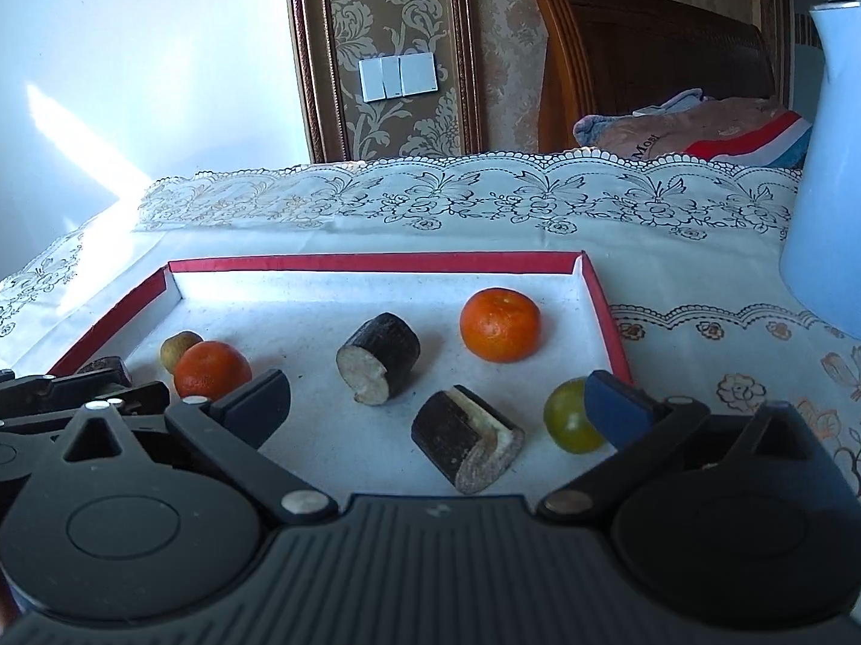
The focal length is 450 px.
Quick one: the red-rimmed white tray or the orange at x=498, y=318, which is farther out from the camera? I'd go with the red-rimmed white tray.
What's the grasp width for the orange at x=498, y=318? 0.042 m, roughly.
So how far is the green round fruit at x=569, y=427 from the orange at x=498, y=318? Estimated: 0.070 m.
